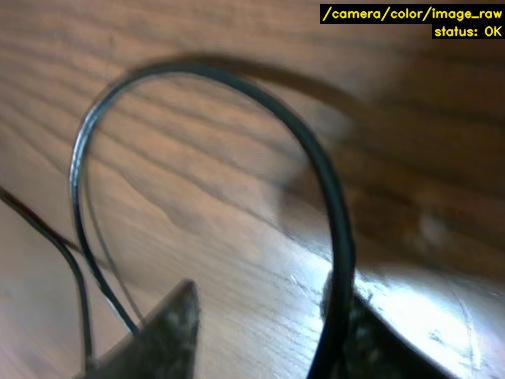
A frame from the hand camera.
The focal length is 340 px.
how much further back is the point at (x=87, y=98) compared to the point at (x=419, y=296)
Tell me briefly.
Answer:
By about 5.8 centimeters.
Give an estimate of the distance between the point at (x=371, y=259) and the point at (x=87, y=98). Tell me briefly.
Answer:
Estimated: 13.6 centimeters.
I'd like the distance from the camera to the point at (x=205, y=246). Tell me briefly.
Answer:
The depth is 13.8 centimeters.
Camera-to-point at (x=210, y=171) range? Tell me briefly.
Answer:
Close to 12.4 centimeters.
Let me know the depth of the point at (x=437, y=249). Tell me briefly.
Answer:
Approximately 8.9 centimeters.
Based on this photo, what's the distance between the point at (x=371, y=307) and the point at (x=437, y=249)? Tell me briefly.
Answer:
I get 2.8 centimeters.
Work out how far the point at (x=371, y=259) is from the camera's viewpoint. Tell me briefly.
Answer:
Close to 9.9 centimeters.
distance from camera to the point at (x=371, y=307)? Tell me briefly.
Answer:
I'd estimate 10.4 centimeters.
